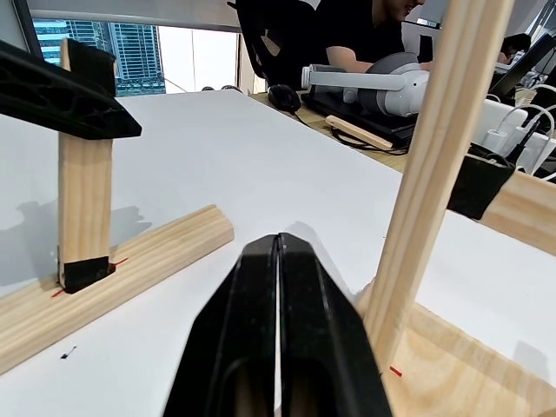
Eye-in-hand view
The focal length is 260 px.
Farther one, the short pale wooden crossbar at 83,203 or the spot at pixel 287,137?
The spot at pixel 287,137
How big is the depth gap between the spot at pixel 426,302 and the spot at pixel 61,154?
Around 7.2 cm
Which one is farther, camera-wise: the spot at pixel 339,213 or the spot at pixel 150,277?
The spot at pixel 339,213
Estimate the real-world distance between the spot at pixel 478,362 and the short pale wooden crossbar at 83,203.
Around 26.4 cm
